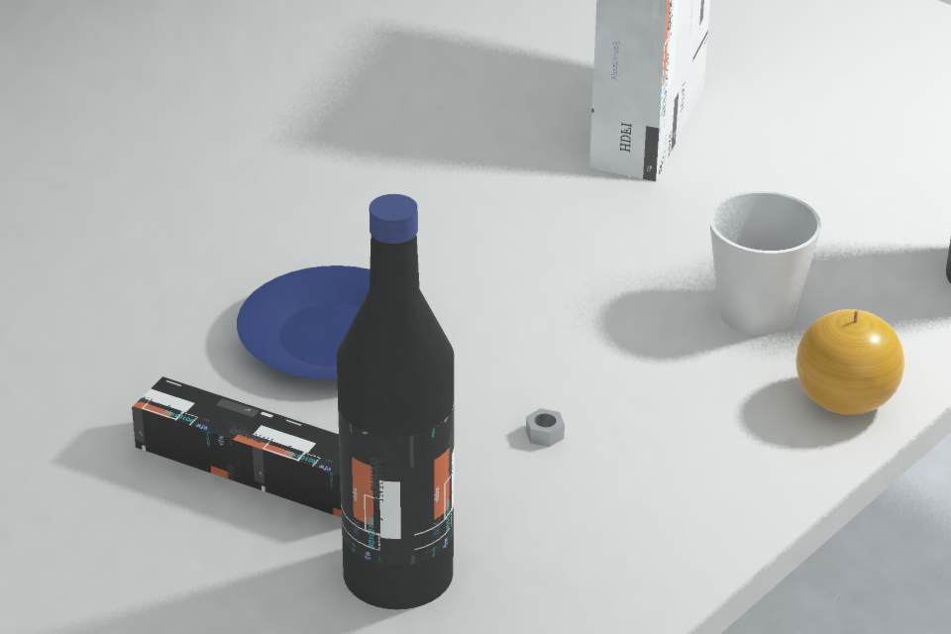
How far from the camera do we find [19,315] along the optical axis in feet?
6.331

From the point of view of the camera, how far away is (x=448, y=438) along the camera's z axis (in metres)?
1.602

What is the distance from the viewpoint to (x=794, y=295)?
190.1 centimetres

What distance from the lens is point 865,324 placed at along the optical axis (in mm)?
1806

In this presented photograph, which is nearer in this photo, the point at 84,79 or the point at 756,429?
the point at 756,429

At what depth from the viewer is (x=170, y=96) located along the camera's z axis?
7.218 feet

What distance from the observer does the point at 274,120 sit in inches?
85.39

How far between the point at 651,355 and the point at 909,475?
102.1cm

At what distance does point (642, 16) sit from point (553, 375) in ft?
1.078

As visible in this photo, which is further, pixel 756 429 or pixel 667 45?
pixel 667 45

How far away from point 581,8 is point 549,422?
64.1 cm

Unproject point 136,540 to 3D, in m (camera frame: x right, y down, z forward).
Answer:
(-0.237, 0.156, 1.716)

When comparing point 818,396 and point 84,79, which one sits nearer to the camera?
point 818,396

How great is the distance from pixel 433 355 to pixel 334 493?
209mm

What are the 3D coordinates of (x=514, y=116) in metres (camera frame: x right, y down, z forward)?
(0.035, -0.178, 2.178)

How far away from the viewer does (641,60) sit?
2030mm

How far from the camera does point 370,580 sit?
1651 mm
